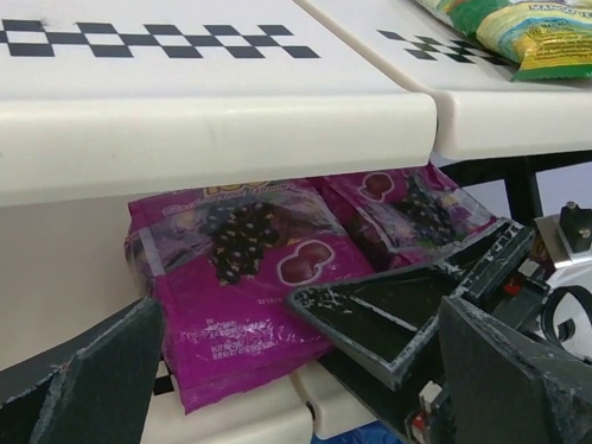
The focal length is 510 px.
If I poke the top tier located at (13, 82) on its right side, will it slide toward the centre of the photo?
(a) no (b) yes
a
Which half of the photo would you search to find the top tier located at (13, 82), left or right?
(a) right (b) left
b
